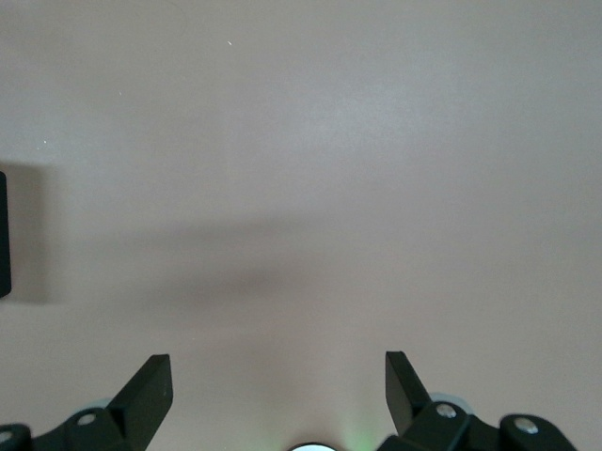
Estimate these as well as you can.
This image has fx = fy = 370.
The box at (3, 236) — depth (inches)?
24.5 in or so.

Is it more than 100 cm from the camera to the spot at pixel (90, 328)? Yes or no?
no

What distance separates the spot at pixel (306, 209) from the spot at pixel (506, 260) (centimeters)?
36.3 cm

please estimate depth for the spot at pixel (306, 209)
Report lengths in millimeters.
The depth is 625 mm.

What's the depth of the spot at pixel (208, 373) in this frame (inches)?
It's roughly 26.8 in from the lens.

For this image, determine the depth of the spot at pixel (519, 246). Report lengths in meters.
The spot at pixel (519, 246) sits about 0.629 m away.

